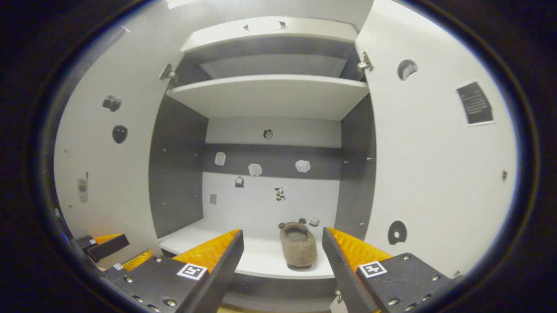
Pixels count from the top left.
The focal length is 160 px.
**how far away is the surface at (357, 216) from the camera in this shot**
31.7 cm

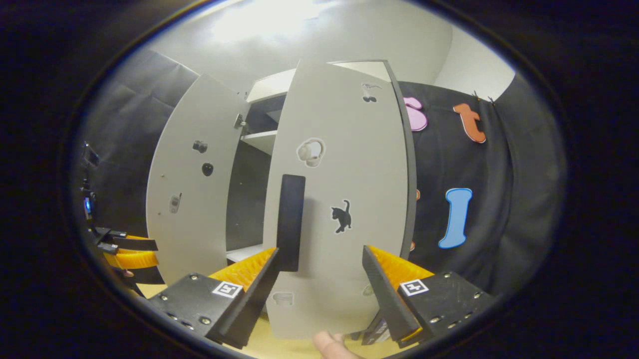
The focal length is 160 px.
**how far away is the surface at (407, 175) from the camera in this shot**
29.1 cm

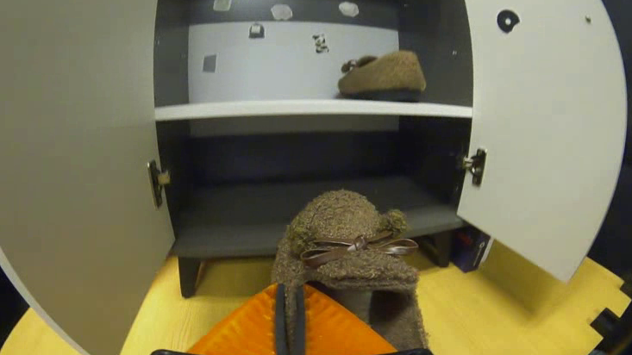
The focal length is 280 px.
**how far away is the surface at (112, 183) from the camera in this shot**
18.8 cm

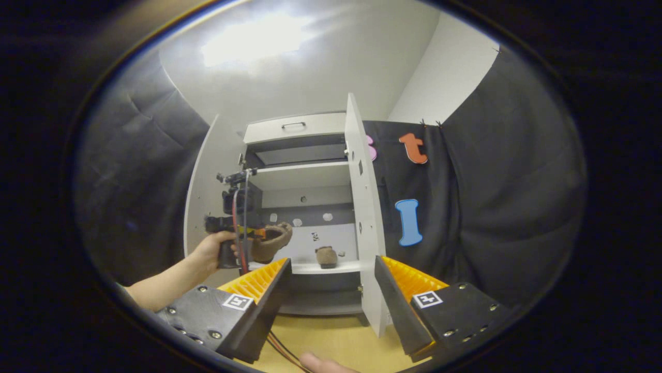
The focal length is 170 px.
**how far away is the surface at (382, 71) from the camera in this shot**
145.4 cm

